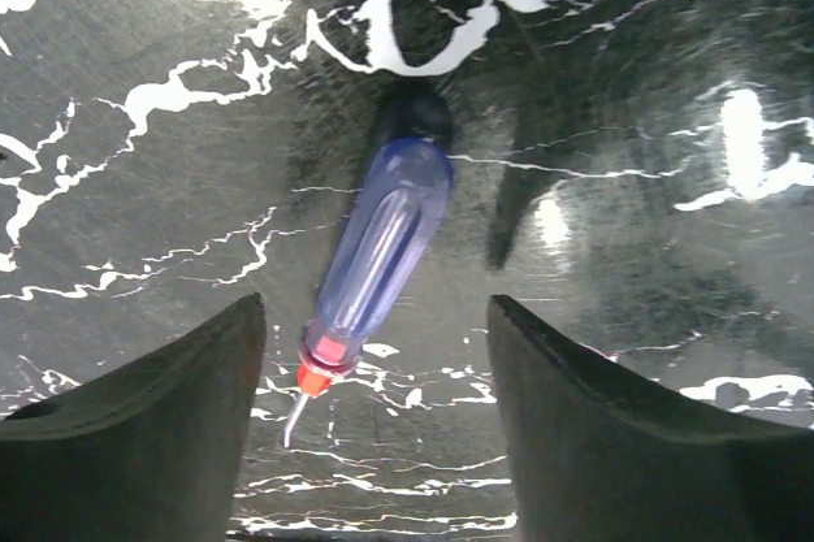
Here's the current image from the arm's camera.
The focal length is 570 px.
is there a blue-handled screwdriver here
yes
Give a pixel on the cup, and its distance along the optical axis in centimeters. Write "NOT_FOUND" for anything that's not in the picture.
NOT_FOUND
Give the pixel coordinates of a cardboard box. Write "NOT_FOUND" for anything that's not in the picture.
NOT_FOUND
